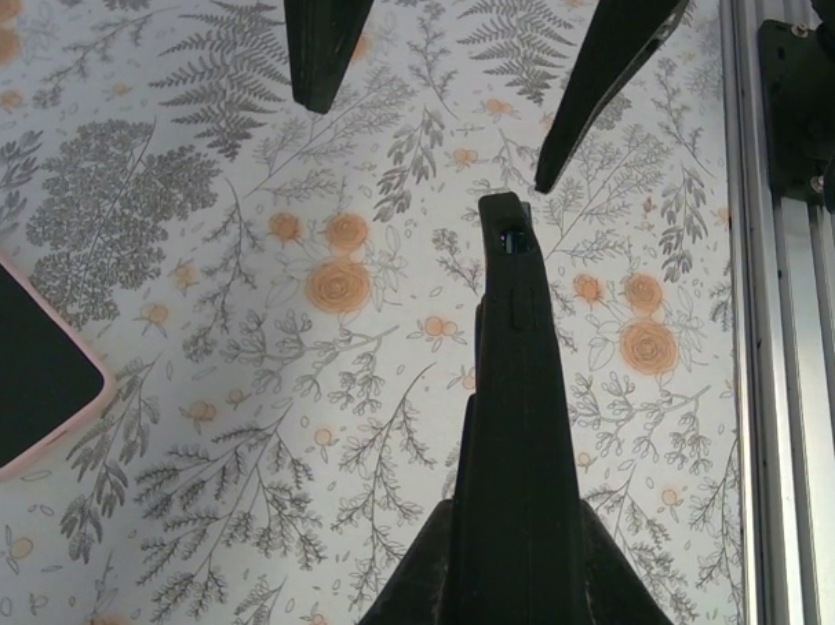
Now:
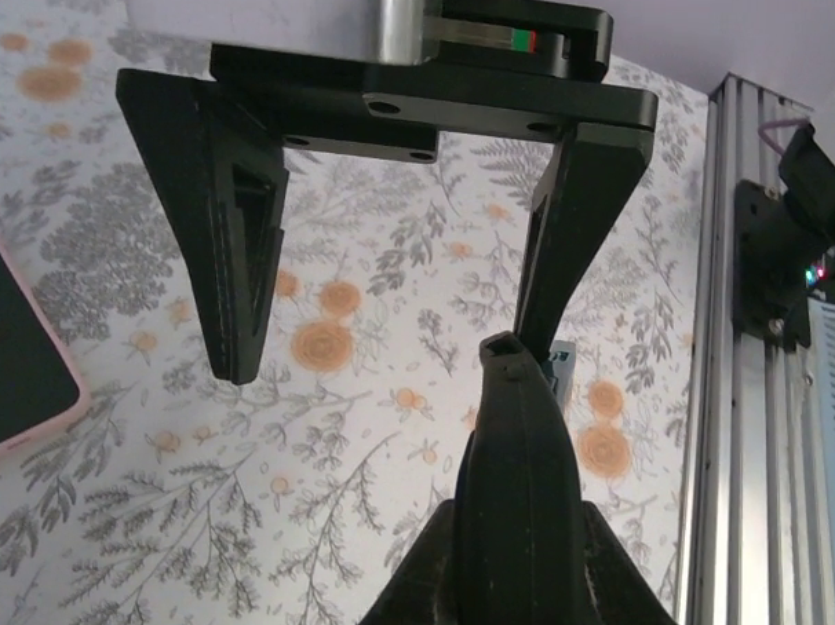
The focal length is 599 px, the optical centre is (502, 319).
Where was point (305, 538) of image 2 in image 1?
[359, 485]
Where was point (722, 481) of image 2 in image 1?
[776, 358]
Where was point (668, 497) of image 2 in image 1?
[722, 385]
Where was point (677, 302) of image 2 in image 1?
[707, 174]
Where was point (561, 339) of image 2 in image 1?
[588, 237]
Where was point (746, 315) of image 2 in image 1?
[784, 177]
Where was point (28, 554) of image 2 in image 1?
[95, 540]
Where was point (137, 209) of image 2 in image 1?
[115, 173]
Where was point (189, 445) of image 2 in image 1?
[225, 411]
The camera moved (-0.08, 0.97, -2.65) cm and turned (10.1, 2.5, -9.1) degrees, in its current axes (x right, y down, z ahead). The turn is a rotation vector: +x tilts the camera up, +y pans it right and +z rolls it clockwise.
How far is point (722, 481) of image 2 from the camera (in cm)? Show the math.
In image 1: (776, 358)
Lens distortion: small
With the camera's turn undone = (776, 358) rotated by (-10.1, -2.5, 9.1) degrees = (735, 506)
Parallax in y = 506 - 481 = 25 px
Pixels from centre = 506 - 319 = 187 px
Depth = (focal length · move down - pixels from centre · move ahead) / parallax = (599 · 0.97 - 187 · (-2.65)) / 25 = (581.03 - (-495.55)) / 25 = 1076.58 / 25 = 43.1 cm
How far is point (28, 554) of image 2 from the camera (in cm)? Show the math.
In image 1: (95, 540)
Lens distortion: small
With the camera's turn undone = (95, 540) rotated by (-10.1, -2.5, 9.1) degrees = (-21, 599)
Parallax in x = -21 - 28 = -49 px
Pixels from centre = -21 - 502 = -523 px
Depth = (focal length · move right - pixels from centre · move ahead) / parallax = (599 · (-0.08) - (-523) · (-2.65)) / (-49) = (-47.92 - 1385.95) / (-49) = -1433.87 / (-49) = 29.3 cm
